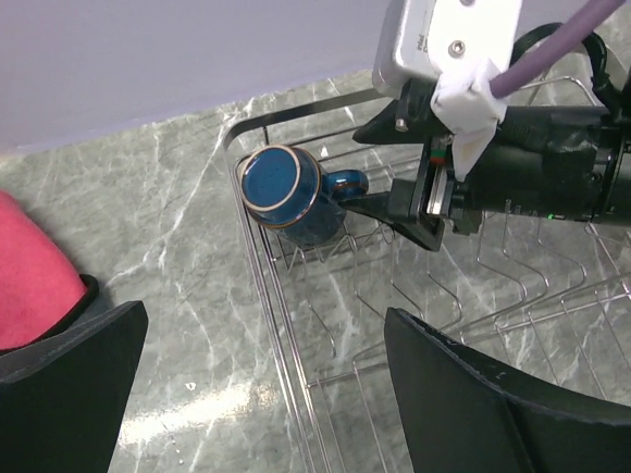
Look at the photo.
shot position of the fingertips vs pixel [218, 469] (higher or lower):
Higher.
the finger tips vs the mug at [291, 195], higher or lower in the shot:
Lower.
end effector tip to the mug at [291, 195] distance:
15.8 cm.
